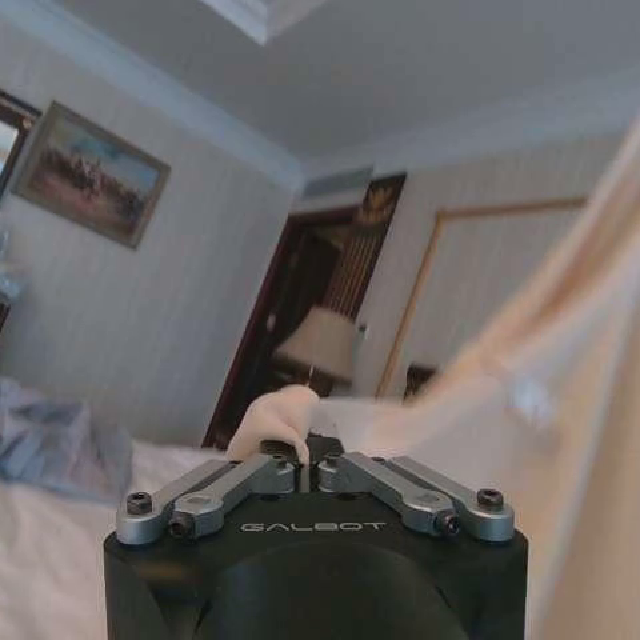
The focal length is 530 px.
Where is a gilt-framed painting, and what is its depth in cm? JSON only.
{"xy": [84, 174], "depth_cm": 324.7}
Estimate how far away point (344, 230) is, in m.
3.483
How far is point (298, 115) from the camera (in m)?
3.295
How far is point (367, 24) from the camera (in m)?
2.306
